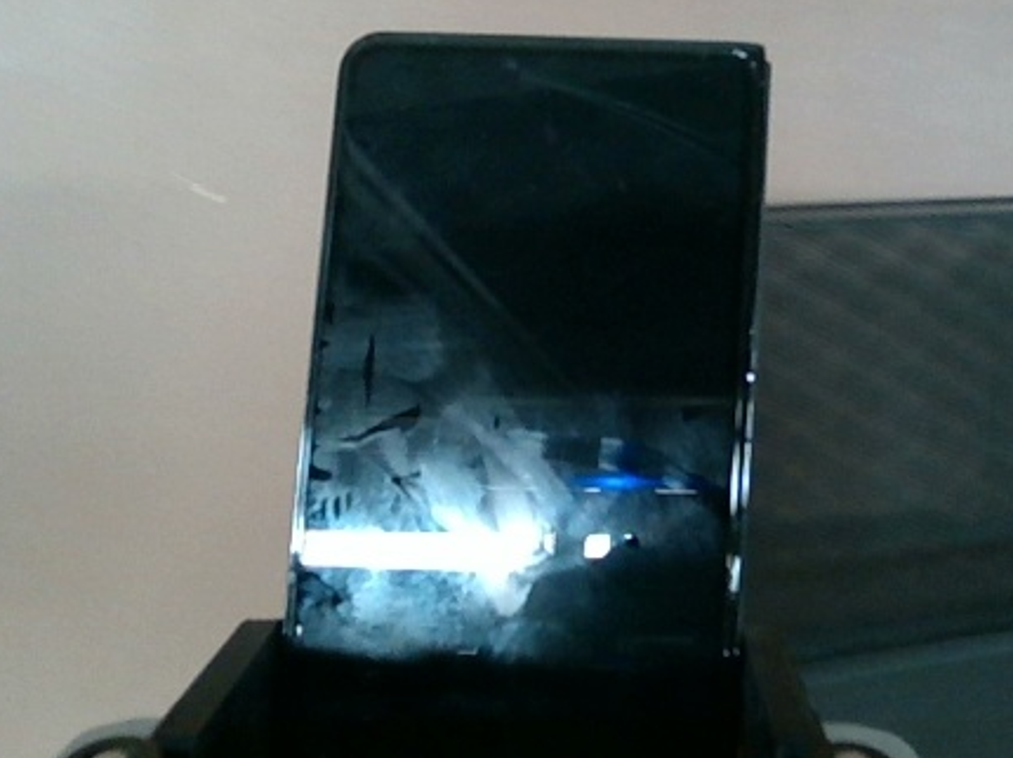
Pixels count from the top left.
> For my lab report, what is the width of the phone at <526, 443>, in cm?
7.0 cm
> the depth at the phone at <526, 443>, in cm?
14.4 cm
